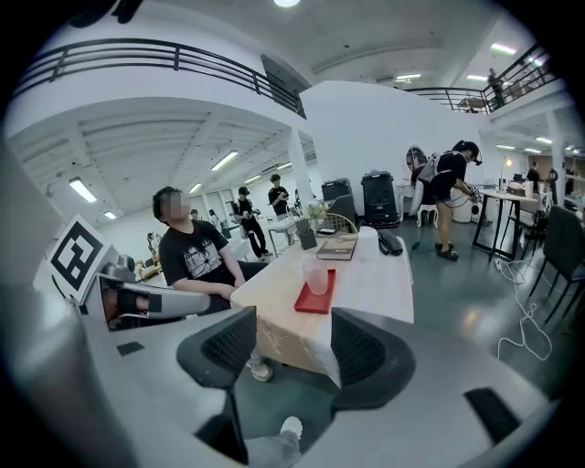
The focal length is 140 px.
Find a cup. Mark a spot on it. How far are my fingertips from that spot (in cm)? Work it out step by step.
Where the fingertips would meet: at (283, 303), depth ≈ 10.7 cm
Cup: at (316, 276), depth ≈ 40.3 cm
Forward = object depth − fingertip depth = 40.3 − 10.7 = 29.6 cm
Right of the fingertips ≈ 8.0 cm
Down from the fingertips ≈ 6.2 cm
Straight-line distance = √(forward² + right² + down²) = √(29.6² + 8.0² + 6.2²) = 31.3 cm
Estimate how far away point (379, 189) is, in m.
2.256
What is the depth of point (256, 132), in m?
2.597
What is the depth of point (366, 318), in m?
0.067
